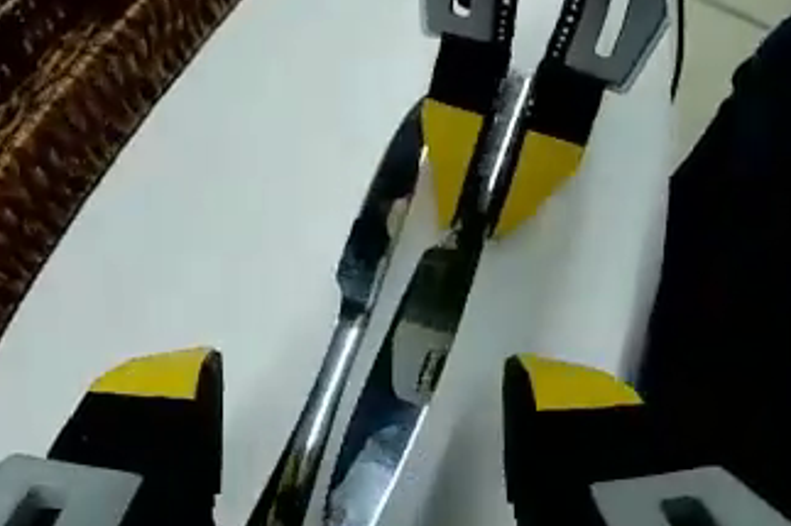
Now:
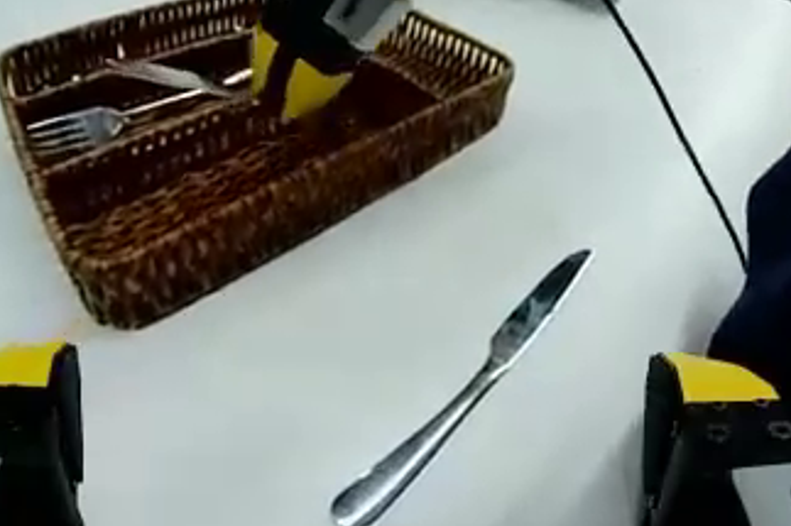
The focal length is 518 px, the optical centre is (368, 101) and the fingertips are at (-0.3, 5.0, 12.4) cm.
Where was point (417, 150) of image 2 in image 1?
[164, 42]
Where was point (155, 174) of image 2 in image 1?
out of view
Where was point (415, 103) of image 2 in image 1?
out of view
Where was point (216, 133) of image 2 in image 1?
out of view
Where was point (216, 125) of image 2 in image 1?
out of view
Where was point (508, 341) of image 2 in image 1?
[360, 271]
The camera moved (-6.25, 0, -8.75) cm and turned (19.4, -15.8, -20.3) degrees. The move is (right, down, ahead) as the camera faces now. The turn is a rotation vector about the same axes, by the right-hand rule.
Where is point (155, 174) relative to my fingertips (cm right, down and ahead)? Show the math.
Same point in image 1: out of view, so can't triangulate
Depth by eye ≈ 29.4 cm
Right of the camera ≈ -13.0 cm
Down from the camera ≈ 4.5 cm
From the fingertips = (right, down, depth) - fingertips = (-13.0, 4.5, 29.4) - (-0.3, 5.0, 12.4) = (-12.7, -0.5, 17.0) cm
Between the fingers? no
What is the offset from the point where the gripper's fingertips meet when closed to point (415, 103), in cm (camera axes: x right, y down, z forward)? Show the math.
Same point in image 1: out of view, so can't triangulate
Depth by eye ≈ 37.0 cm
Right of the camera = (x - centre x) × depth / focal length = (415 - 368) × 37.0 / 518 = 3.4 cm
Down from the camera = (y - centre y) × depth / focal length = (103 - 101) × 37.0 / 518 = 0.1 cm
From the fingertips = (right, down, depth) - fingertips = (3.4, 0.1, 37.0) - (-0.3, 5.0, 12.4) = (3.7, -4.9, 24.6) cm
Between the fingers? no
